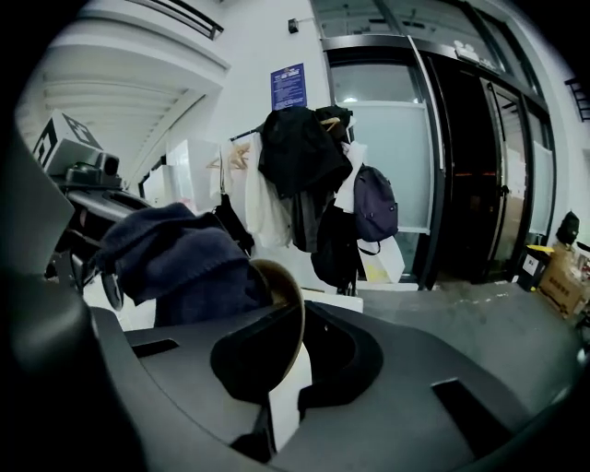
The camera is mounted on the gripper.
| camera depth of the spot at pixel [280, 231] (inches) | 36.1 |
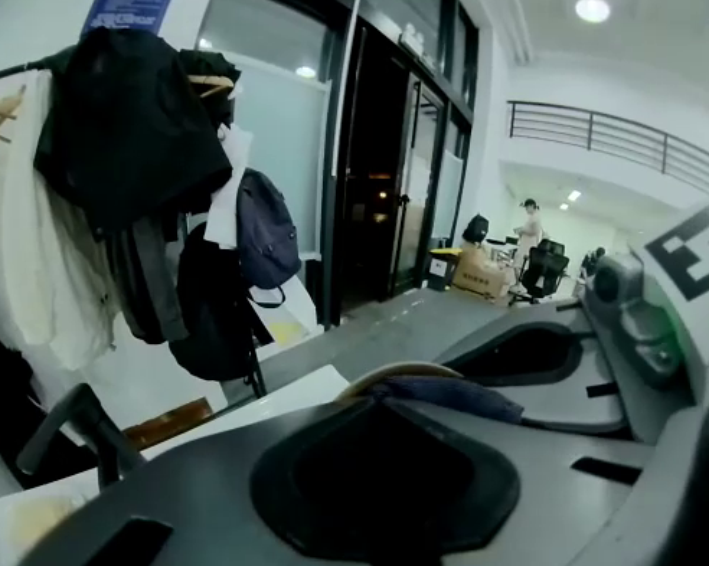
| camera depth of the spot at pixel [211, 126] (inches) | 15.7 |
